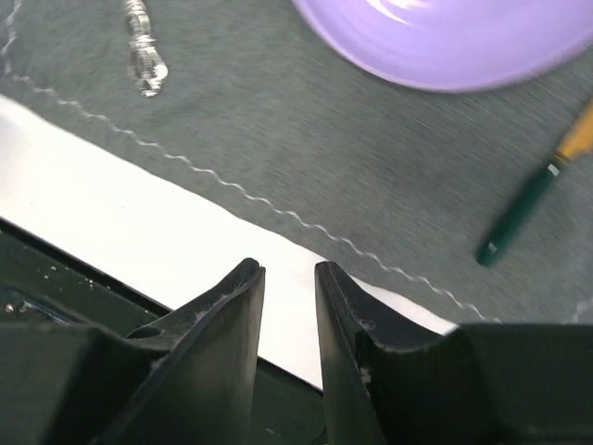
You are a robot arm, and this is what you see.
How far left or right should I steer the arm to line up with the purple plate near (446, 36)?
[A] 8.8 cm to the right
[B] 8.8 cm to the left
Answer:
[A] 8.8 cm to the right
How far to go forward till I'm level with the purple plate near (446, 36)?
[A] 12.9 cm
[B] 7.3 cm
Answer:
[A] 12.9 cm
